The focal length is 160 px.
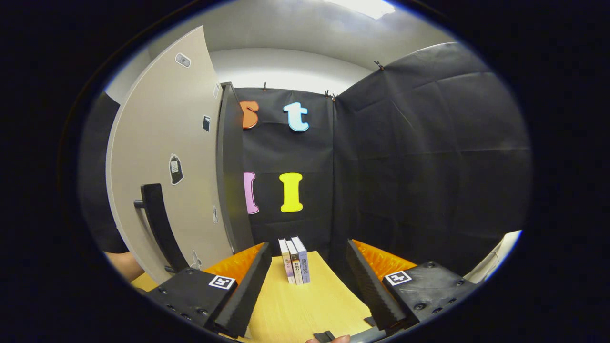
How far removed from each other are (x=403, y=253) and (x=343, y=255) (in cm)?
52.8

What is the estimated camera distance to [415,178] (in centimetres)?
51.0

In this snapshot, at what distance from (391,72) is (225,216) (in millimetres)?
999

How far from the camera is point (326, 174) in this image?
1099 millimetres

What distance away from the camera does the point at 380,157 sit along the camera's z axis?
2.313 ft

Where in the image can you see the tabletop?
(305, 305)

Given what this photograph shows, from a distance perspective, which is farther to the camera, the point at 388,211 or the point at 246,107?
the point at 246,107

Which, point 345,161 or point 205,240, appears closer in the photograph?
point 205,240

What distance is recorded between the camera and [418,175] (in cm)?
50.0

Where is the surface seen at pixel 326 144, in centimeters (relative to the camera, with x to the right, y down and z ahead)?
(14.9, -26.1, 110.1)

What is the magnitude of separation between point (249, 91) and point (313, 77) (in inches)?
24.13

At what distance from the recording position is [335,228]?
106.0 centimetres

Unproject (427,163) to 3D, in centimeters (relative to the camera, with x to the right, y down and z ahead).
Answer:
(47.3, -5.3, 45.5)

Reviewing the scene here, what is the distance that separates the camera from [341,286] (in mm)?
481

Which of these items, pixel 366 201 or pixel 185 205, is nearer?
pixel 185 205

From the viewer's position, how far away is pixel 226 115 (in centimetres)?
37.9

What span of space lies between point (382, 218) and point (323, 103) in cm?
104.0

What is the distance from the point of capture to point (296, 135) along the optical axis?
3.365 feet

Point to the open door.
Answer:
[167, 157]
